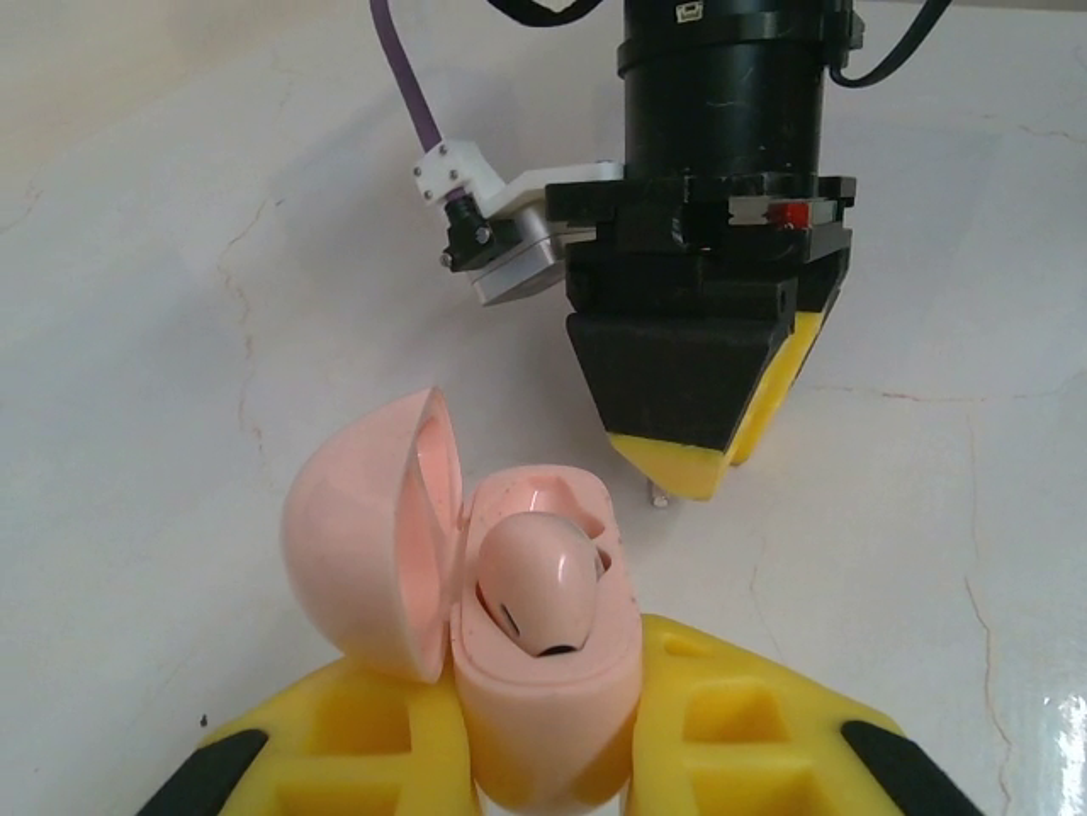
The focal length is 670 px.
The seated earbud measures 1.3 cm across.
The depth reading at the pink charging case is 6.1 cm.
